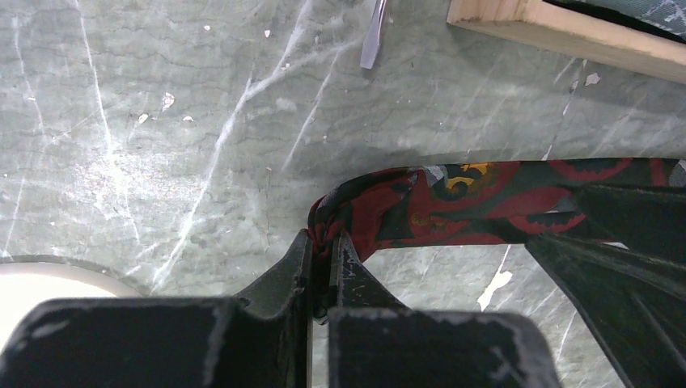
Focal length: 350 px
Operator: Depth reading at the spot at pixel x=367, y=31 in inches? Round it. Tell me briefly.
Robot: About 6 in.
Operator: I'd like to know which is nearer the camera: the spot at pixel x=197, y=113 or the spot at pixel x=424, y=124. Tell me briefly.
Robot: I'd say the spot at pixel x=197, y=113.
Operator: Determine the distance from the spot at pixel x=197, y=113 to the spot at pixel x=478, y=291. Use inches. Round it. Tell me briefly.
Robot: They're about 8 in apart.
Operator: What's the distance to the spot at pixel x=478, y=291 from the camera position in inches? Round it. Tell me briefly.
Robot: Looks like 9 in.
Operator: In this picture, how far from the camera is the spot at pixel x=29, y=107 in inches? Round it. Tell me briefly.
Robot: Approximately 5 in.
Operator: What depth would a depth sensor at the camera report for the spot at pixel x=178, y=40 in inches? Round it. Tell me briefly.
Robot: The spot at pixel x=178, y=40 sits about 5 in away.
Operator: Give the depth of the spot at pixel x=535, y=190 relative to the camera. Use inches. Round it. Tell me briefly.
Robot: Somewhere near 8 in.
